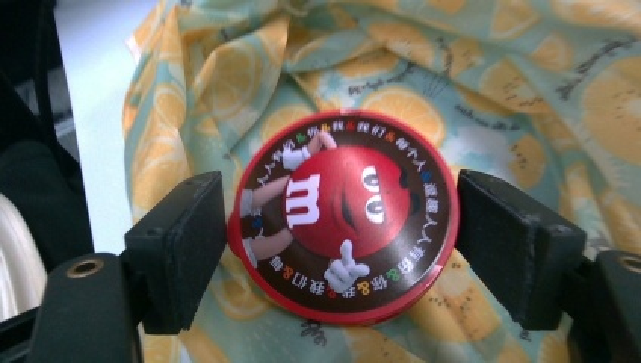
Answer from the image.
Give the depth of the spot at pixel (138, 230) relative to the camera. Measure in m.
It's about 0.067 m away.
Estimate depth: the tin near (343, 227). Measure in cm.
Estimated at 7.9 cm.
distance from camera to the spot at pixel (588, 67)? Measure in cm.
The spot at pixel (588, 67) sits about 13.0 cm away.
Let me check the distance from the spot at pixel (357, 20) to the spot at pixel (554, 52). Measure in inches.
The distance is about 3.9 in.
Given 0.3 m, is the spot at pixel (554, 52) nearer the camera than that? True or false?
true
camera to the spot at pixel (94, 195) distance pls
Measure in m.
0.204 m.
